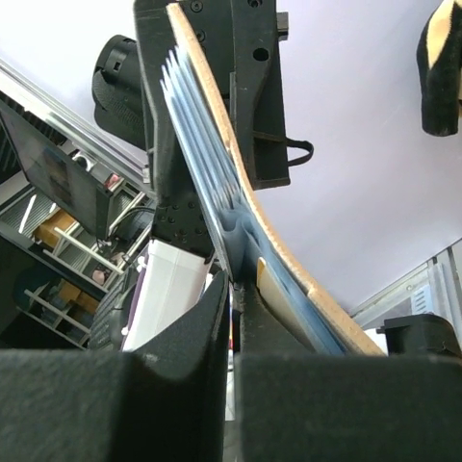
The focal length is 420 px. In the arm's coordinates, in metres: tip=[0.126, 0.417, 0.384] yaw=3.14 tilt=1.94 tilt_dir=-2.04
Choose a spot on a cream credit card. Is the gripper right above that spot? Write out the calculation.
Cream credit card: pixel (269, 288)
Spot straight below the gripper: right of the picture
Gap right in the picture ≈ 0.015 m, after correcting for the viewing angle (in raw pixels, the point is left of the landing spot)
Gap up in the picture ≈ -0.028 m
Picture right, in the arm's axes = (cos(yaw), sin(yaw)) = (cos(3.14), sin(3.14)) = (-1.000, 0.002)
Picture up, in the arm's axes = (-sin(yaw), cos(yaw)) = (-0.002, -1.000)
Move = gap right * picture right + gap up * picture up = 0.015 * (-1.000, 0.002) + (-0.028) * (-0.002, -1.000) = (-0.015, 0.028) m
Goal = tip + move = (0.126, 0.417) + (-0.015, 0.028) = (0.111, 0.445) m
Distance to move = sqrt((-0.015)^2 + 0.028^2) = 0.032 m
Lined up (within 0.02 m)? 0.032 >= 0.02, so no
